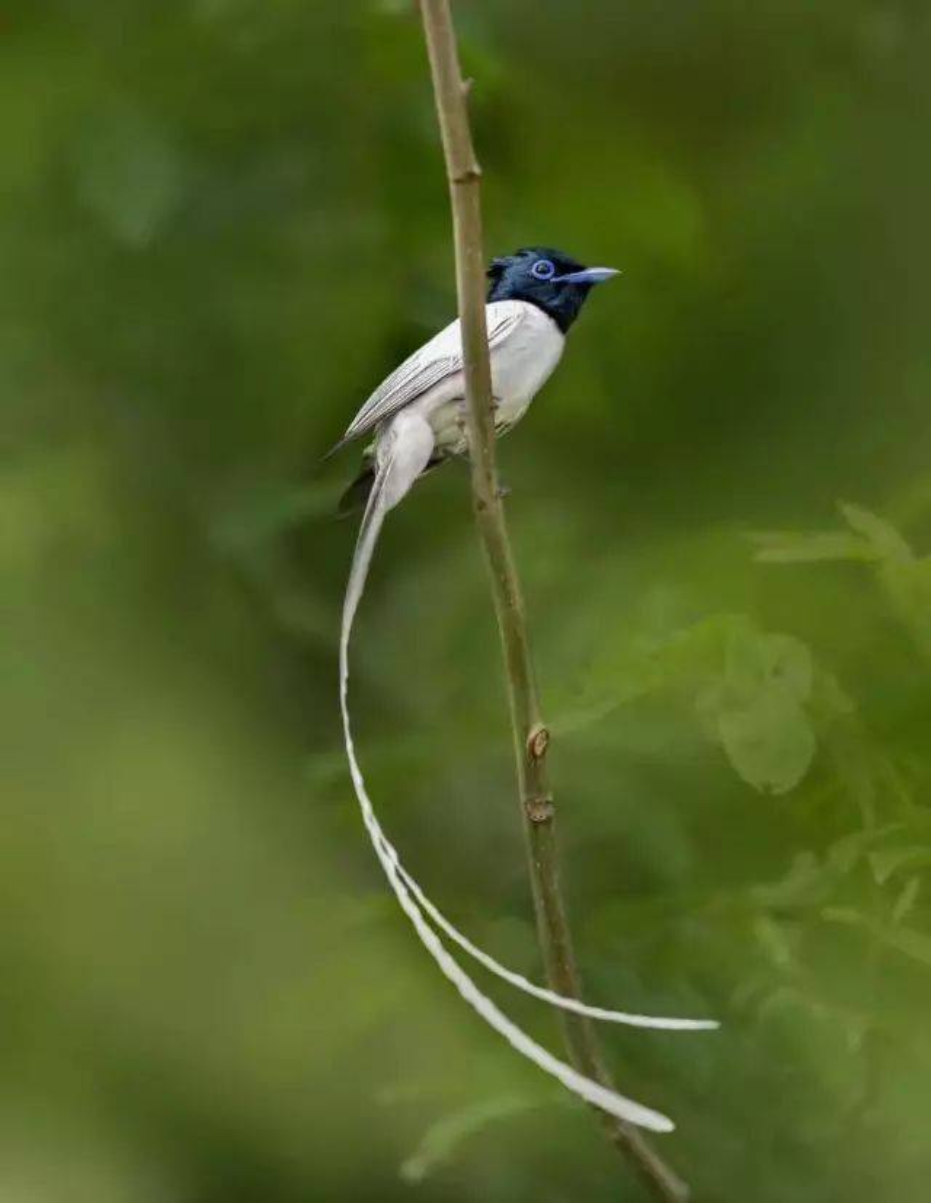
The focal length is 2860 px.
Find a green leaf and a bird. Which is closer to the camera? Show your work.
Green leaf: pixel (458, 1133), depth ≈ 113.6 cm
Bird: pixel (378, 486), depth ≈ 102.8 cm
Depths: 102.8 < 113.6
Closer: bird
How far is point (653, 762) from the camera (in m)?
1.175
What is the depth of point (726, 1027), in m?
1.163
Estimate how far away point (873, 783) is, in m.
1.099
